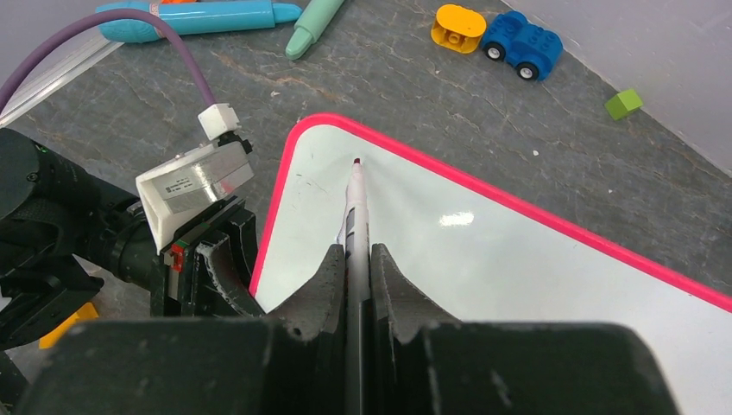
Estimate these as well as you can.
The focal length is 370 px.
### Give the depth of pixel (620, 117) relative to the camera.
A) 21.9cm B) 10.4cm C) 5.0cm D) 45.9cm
D) 45.9cm

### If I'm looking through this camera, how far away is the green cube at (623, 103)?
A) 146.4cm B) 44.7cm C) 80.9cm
B) 44.7cm

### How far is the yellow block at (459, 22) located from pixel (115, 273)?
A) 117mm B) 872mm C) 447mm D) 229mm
C) 447mm

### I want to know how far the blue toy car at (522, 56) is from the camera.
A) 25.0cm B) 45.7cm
B) 45.7cm

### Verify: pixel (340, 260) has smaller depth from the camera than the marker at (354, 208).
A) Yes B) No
A) Yes

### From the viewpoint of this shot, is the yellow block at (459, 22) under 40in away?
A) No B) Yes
B) Yes

